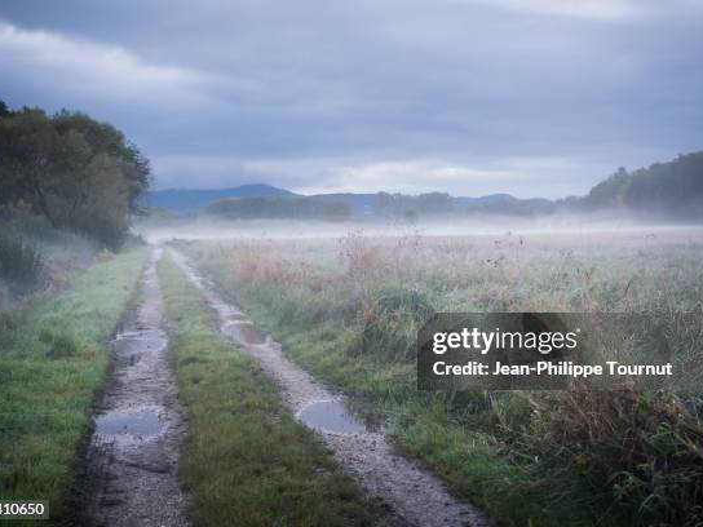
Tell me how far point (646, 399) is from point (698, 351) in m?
3.13

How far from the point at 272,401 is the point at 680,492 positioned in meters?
6.57

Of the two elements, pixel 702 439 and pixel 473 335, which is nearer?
pixel 702 439

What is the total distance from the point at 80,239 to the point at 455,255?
27.9m

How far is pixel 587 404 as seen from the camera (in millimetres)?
6705

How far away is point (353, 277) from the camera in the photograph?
17.9 meters

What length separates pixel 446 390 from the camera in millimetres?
9807

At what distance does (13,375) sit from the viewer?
10200 mm

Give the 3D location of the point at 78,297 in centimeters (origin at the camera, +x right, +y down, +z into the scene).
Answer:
(-1024, 129, 1962)

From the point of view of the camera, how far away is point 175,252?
5239 centimetres

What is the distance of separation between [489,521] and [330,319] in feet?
31.7

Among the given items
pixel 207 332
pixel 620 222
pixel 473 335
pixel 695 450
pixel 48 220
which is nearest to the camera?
pixel 695 450

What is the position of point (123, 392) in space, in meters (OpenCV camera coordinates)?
(-4.58, 2.58, 10.52)

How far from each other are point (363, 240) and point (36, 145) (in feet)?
89.5

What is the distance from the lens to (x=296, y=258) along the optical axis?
27.1 meters

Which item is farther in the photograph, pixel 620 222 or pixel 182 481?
pixel 620 222

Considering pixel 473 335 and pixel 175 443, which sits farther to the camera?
pixel 473 335

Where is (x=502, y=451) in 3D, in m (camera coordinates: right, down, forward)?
(2.13, 2.66, 7.47)

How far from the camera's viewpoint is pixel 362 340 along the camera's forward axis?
12651mm

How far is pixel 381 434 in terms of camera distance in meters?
8.69

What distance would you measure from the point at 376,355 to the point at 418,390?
7.04ft

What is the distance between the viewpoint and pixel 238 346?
45.7 feet

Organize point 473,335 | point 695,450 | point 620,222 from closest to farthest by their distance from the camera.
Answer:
1. point 695,450
2. point 473,335
3. point 620,222
